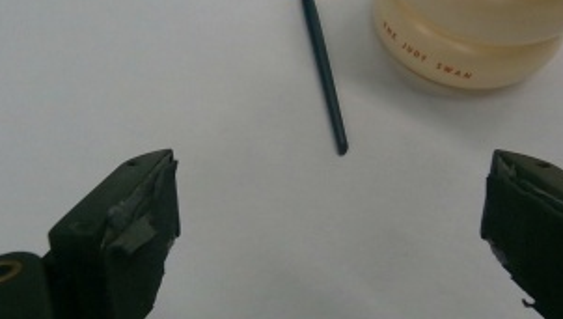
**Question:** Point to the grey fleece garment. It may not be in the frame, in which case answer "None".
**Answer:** None

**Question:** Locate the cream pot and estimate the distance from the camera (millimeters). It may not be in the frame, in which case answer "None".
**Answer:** (493,6), 168 mm

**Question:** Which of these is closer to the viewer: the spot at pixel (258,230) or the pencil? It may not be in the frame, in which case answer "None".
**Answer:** Pretty sure it's the spot at pixel (258,230).

